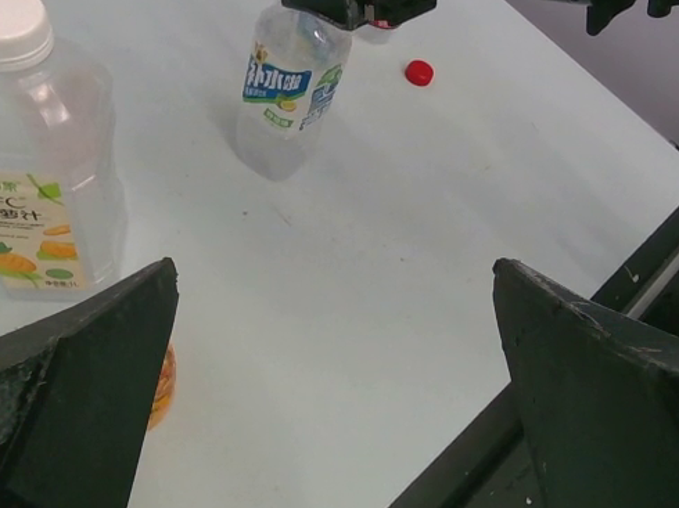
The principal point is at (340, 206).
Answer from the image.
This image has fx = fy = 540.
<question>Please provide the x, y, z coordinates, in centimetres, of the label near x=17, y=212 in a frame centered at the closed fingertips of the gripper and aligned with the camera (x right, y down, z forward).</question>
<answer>(-17.5, -1.4, 14.4)</answer>
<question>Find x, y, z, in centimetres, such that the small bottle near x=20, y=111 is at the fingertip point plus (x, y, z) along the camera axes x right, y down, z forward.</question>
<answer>(-14.7, -6.2, 10.0)</answer>
